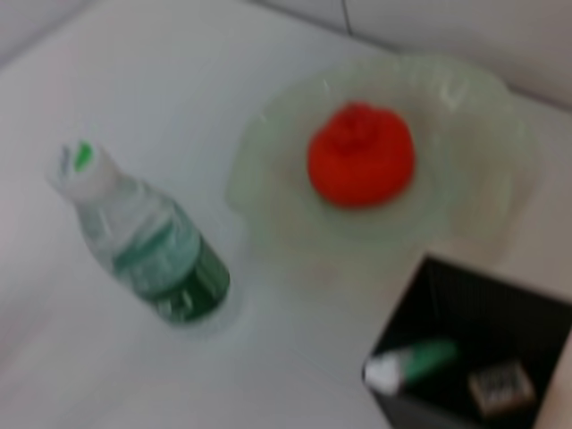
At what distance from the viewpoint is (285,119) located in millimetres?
431

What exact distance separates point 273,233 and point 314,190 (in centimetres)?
4.7

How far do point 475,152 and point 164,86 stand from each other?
0.337 meters

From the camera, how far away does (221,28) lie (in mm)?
619

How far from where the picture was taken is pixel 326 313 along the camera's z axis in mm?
372

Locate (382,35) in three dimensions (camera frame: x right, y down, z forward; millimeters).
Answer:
(89, -178, 536)

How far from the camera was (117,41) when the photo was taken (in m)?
0.660

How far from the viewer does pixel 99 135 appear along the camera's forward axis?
0.560m

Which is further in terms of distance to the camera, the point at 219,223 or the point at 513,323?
the point at 219,223

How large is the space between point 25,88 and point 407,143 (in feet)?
1.597

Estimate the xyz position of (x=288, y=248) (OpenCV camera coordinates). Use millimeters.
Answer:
(-3, 25, 413)

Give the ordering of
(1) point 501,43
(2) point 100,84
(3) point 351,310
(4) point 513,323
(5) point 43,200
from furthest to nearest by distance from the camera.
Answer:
1. (2) point 100,84
2. (5) point 43,200
3. (1) point 501,43
4. (3) point 351,310
5. (4) point 513,323

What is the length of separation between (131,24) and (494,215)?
50.7 cm

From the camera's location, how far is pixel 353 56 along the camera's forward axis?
1.711 feet

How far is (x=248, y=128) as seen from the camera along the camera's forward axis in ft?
1.392

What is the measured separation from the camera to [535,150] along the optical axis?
399 mm

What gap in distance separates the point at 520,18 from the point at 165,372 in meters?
0.369

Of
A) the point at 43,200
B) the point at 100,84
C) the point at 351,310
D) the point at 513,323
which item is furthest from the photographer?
the point at 100,84

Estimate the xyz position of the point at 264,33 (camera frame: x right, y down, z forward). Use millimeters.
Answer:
(-29, -198, 590)

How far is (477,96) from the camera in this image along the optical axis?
0.411m

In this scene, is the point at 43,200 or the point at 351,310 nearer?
the point at 351,310

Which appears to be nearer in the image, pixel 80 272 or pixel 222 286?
pixel 222 286

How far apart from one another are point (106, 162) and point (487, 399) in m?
0.247
